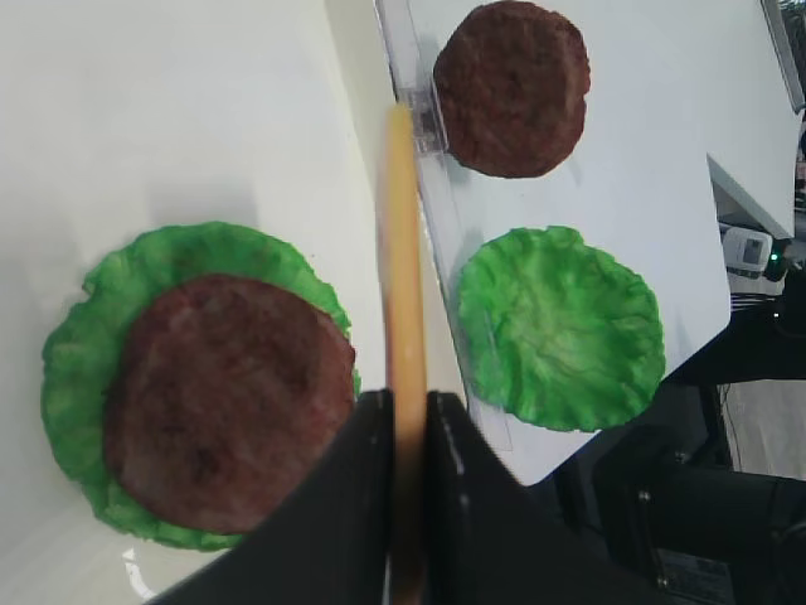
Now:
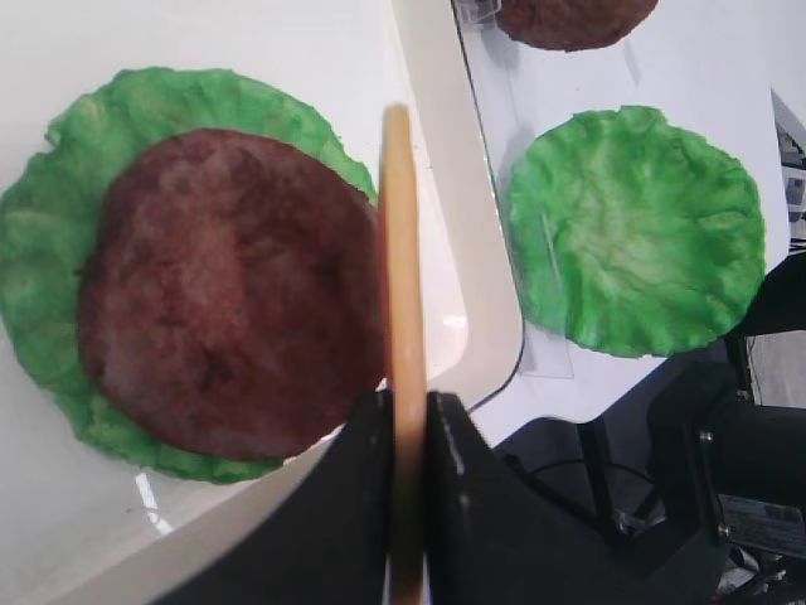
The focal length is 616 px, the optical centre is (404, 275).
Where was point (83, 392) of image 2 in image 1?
[103, 482]
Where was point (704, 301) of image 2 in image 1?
[619, 388]
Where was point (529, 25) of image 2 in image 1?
[474, 157]
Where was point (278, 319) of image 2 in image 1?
[256, 421]
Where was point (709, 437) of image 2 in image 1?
[647, 497]
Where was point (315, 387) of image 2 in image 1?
[284, 475]
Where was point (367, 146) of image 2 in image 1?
[335, 261]
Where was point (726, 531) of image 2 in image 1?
[664, 582]
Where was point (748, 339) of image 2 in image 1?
[722, 387]
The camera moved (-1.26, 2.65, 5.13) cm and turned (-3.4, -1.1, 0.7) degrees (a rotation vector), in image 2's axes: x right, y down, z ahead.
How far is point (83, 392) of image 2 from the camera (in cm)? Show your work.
Same point in image 1: (103, 482)
Lens distortion: small
Without the rotation = (103, 482) rotated by (3.4, 1.1, -0.7) degrees = (125, 444)
Parallax in y = 444 - 392 = 52 px
Pixels from centre = 444 - 275 = 169 px
Depth = (focal length × move down - pixels from centre × move ahead) / parallax = (616 × 2.65 - 169 × 5.13) / 52 = (1632.4 - 866.97) / 52 = 765.43 / 52 = 14.7 cm
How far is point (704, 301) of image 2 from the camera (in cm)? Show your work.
Same point in image 1: (619, 388)
Lens distortion: small
Without the rotation = (619, 388) rotated by (3.4, 1.1, -0.7) degrees = (632, 349)
Parallax in x = 632 - 704 = -72 px
Pixels from centre = 632 - 404 = 228 px
Depth = (focal length × move right - pixels from centre × move ahead) / parallax = (616 × (-1.26) - 228 × 5.13) / (-72) = (-776.16 - 1169.64) / (-72) = -1945.8 / (-72) = 27.0 cm
